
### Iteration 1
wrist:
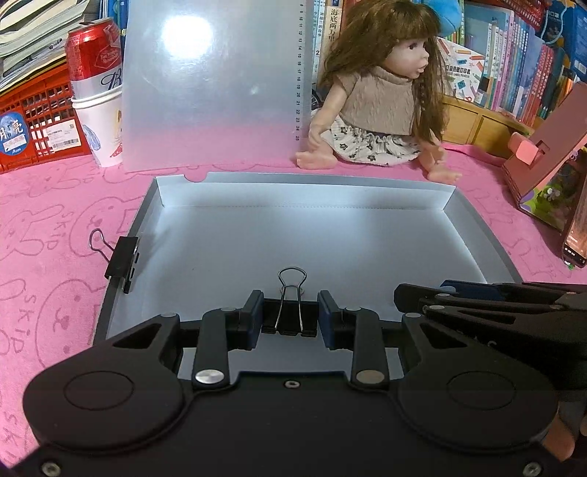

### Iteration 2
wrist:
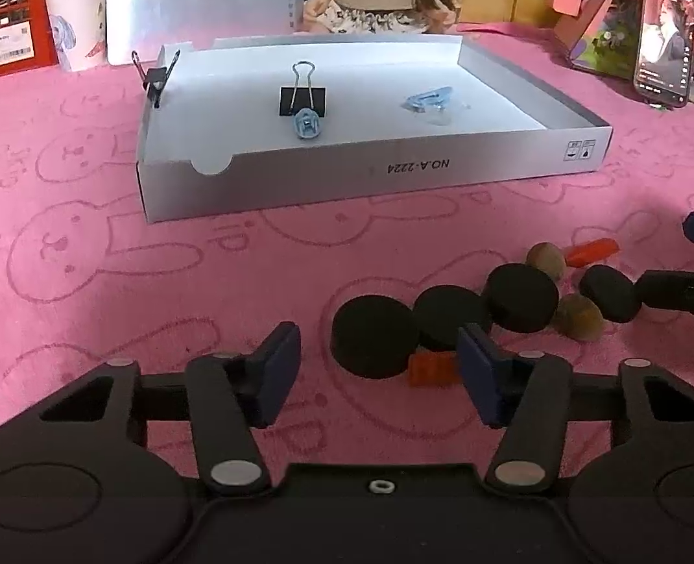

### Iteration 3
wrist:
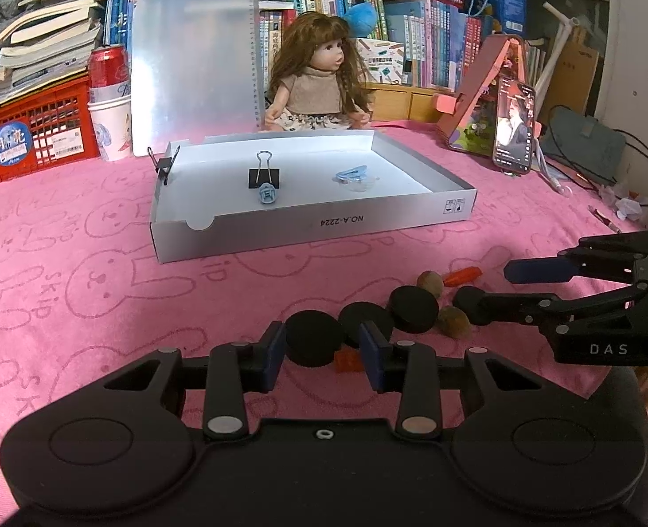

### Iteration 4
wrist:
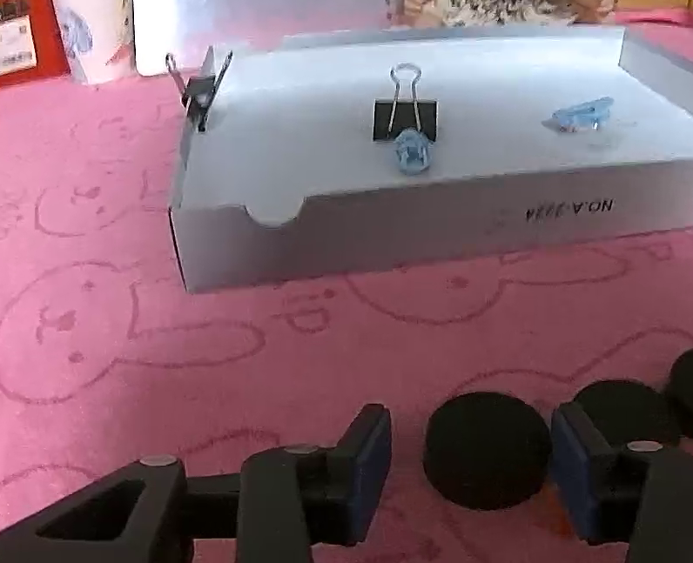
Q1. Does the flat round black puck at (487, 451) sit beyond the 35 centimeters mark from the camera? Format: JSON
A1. {"estimate": false}

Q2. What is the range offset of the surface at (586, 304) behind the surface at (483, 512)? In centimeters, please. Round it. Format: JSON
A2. {"estimate_cm": 6}

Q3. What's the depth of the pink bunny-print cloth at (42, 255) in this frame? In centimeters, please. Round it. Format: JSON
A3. {"estimate_cm": 27}

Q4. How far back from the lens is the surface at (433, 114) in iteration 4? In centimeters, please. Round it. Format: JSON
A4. {"estimate_cm": 33}

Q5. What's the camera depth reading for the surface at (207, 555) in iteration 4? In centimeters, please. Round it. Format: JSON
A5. {"estimate_cm": 15}

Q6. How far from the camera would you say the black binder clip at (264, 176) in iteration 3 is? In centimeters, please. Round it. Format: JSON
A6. {"estimate_cm": 34}

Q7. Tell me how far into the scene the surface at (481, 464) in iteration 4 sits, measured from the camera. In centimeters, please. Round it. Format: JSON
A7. {"estimate_cm": 16}

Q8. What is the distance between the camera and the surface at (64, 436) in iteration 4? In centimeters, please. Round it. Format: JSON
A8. {"estimate_cm": 18}

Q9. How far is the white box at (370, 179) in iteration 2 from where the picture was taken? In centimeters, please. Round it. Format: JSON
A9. {"estimate_cm": 25}

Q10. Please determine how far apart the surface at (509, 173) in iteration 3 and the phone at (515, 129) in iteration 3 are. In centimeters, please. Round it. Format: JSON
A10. {"estimate_cm": 8}

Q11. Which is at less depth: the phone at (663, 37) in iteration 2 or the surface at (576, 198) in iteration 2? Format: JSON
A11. {"estimate": "surface at (576, 198) in iteration 2"}

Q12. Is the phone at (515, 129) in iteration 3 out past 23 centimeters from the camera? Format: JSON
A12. {"estimate": true}

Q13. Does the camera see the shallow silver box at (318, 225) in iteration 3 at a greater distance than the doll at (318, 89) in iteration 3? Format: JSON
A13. {"estimate": false}

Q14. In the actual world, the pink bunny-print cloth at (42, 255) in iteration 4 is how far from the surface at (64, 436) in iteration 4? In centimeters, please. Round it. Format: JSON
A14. {"estimate_cm": 11}

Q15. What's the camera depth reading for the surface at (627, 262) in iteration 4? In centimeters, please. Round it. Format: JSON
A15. {"estimate_cm": 24}

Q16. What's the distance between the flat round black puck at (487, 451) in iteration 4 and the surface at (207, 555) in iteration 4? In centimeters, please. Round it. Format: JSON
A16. {"estimate_cm": 8}

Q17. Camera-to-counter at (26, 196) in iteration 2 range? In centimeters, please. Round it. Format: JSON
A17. {"estimate_cm": 25}

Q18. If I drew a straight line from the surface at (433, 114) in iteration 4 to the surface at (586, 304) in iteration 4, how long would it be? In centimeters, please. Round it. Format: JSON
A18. {"estimate_cm": 15}

